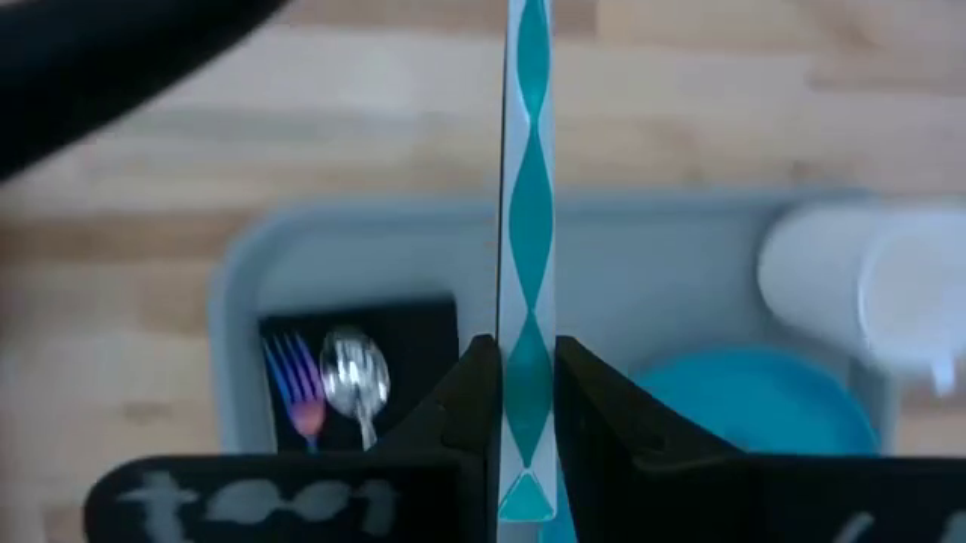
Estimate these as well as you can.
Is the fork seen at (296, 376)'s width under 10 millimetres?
No.
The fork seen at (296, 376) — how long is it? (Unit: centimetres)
About 6.6 centimetres.
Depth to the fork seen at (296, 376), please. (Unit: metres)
Around 0.305 metres.
